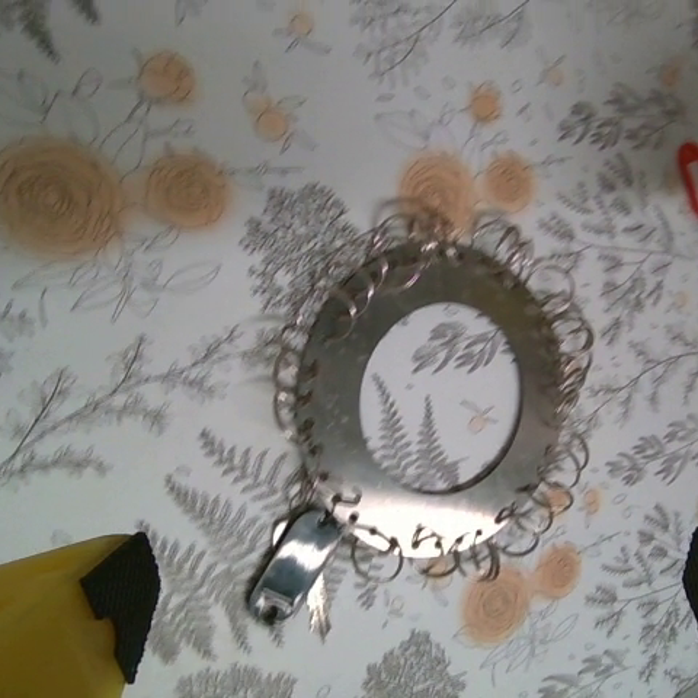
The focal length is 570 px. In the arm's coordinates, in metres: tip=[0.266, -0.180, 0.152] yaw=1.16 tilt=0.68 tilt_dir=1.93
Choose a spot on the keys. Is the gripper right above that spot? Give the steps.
Keys: at (694, 160)
Where the gripper would land: (239, 444)
Gap right in the picture: about 0.266 m
Gap up in the picture: about 0.144 m
Picture right, in the arm's axes = (cos(yaw), sin(yaw)) = (cos(1.16), sin(1.16)) = (0.399, 0.917)
Picture up, in the arm's axes = (-sin(yaw), cos(yaw)) = (-0.917, 0.399)
Move = gap right * picture right + gap up * picture up = 0.266 * (0.399, 0.917) + 0.144 * (-0.917, 0.399) = (-0.026, 0.301) m
New position = tip + move = (0.266, -0.180) + (-0.026, 0.301) = (0.240, 0.121) m
Length of the move = sqrt((-0.026)^2 + 0.301^2) = 0.302 m
Lined up (within 0.02 m)? 0.302 >= 0.02, so no
